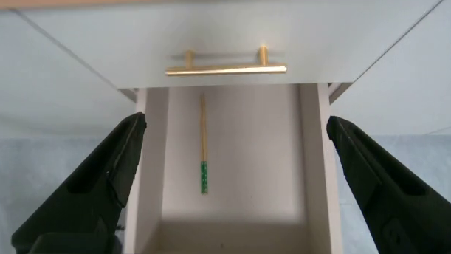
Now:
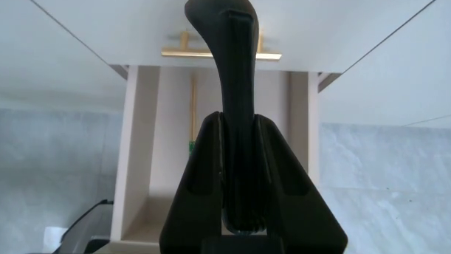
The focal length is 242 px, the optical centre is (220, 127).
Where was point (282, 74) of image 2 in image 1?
[290, 88]
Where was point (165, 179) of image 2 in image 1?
[178, 201]
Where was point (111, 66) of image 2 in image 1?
[119, 90]
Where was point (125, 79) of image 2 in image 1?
[135, 102]
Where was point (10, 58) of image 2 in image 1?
[25, 89]
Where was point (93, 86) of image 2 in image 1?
[104, 111]
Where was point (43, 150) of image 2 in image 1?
[58, 178]
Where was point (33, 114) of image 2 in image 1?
[50, 143]
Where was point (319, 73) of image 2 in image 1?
[329, 84]
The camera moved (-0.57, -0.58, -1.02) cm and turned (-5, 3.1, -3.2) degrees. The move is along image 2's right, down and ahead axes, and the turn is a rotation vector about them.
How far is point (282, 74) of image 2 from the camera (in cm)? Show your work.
Match in image 1: (290, 88)
Lens distortion: small
Without the rotation = (290, 88) rotated by (5, -3.1, 3.2) degrees = (280, 70)
Shift in y = 70 − 74 = -4 px, too small to triangulate
Depth by eye ≈ 63.5 cm
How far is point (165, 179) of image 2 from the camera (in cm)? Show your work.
Match in image 1: (178, 201)
Lens distortion: small
Without the rotation = (178, 201) rotated by (5, -3.1, 3.2) degrees = (162, 176)
Shift in x = 162 − 165 = -3 px, too small to triangulate
Depth by eye ≈ 57.4 cm
